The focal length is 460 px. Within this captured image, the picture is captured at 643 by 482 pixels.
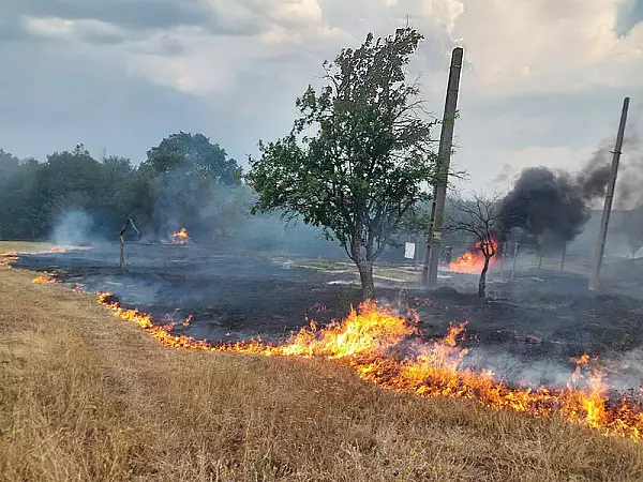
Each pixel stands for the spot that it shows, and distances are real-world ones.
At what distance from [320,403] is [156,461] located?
2365 mm

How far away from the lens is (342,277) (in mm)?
22000

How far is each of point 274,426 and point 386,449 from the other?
141cm

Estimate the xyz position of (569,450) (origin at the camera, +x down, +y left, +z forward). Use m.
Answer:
(2.39, -2.83, 5.25)

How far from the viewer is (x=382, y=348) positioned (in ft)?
32.5

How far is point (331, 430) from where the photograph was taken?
5.80 m

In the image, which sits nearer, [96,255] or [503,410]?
[503,410]

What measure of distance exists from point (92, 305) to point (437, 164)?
1067cm

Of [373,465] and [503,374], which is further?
[503,374]

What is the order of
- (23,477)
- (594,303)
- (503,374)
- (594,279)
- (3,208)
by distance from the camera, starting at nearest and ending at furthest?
(23,477) < (503,374) < (594,303) < (594,279) < (3,208)

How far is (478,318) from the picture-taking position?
42.1ft

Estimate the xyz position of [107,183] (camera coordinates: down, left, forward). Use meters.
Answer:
(-6.07, 22.65, 48.75)

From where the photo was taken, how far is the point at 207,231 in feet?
149

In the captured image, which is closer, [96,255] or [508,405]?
[508,405]

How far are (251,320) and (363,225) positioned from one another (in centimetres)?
416

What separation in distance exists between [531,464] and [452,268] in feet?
82.2

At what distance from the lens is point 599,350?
10008 mm

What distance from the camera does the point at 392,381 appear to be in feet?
26.6

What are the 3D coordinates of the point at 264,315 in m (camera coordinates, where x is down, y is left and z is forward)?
(2.13, 1.64, 13.17)

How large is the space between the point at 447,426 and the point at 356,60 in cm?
977

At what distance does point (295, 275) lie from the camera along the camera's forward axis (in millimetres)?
22750

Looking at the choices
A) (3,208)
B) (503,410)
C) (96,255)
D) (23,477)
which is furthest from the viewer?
(3,208)

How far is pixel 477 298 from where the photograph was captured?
627 inches
